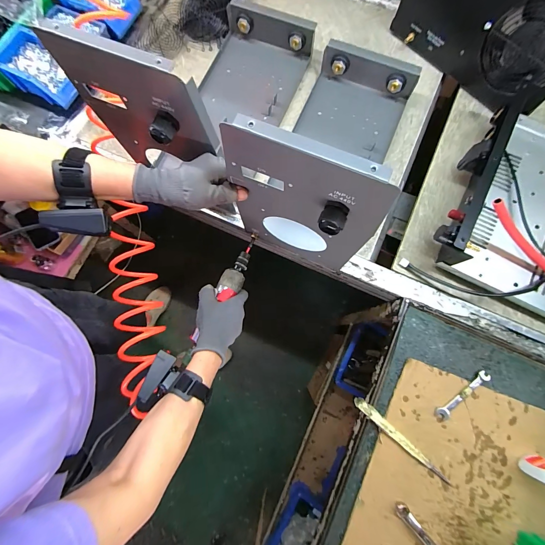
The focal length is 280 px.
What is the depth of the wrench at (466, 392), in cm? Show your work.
Edge pixels: (436, 419), (488, 373)
Real size across the line of sight ≈ 11.4 cm
Size in pixels = sqrt((488 - 436)^2 + (419 - 373)^2) = 69 px
Depth = focal length * real size / size in pixels = 280 * 11.4 / 69 = 46.3 cm
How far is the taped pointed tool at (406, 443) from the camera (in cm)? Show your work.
Edge pixels: (355, 397), (448, 484)
Real size across the line of sight ≈ 20.3 cm
Size in pixels = sqrt((448 - 355)^2 + (484 - 397)^2) = 127 px
Depth = focal length * real size / size in pixels = 280 * 20.3 / 127 = 44.8 cm
